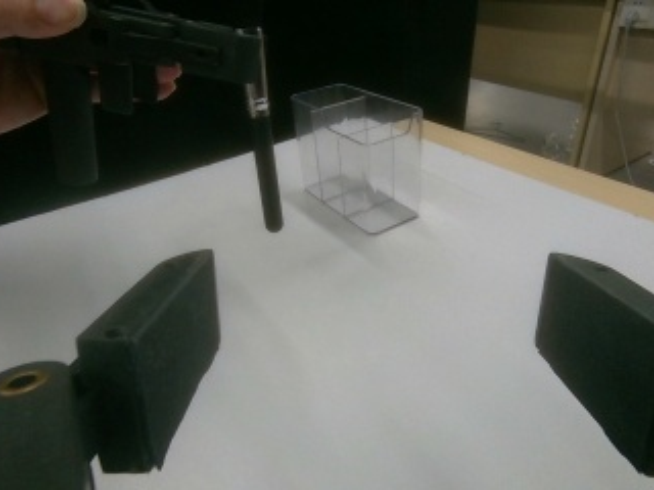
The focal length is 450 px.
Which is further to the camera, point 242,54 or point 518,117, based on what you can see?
point 518,117

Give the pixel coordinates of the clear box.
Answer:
(360, 158)

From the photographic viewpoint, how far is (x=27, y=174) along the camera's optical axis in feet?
3.22

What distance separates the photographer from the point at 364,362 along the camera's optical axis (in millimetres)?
279

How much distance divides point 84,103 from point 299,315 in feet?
0.63

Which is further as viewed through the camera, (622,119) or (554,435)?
(622,119)

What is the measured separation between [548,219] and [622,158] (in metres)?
1.73

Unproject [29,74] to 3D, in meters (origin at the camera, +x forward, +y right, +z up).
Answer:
(0.264, -0.175, 0.100)

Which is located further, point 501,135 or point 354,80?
point 501,135

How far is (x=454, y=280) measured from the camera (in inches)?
13.19

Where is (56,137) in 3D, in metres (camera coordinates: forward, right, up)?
(0.270, -0.163, 0.065)

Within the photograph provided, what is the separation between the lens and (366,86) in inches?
44.82

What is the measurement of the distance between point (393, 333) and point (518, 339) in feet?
0.26

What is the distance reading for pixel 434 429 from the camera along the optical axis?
23.6 cm

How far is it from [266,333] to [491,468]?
0.16 metres

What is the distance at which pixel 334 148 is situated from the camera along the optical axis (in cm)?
38.5

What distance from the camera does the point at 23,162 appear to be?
0.96 metres

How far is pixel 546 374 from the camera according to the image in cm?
25.7
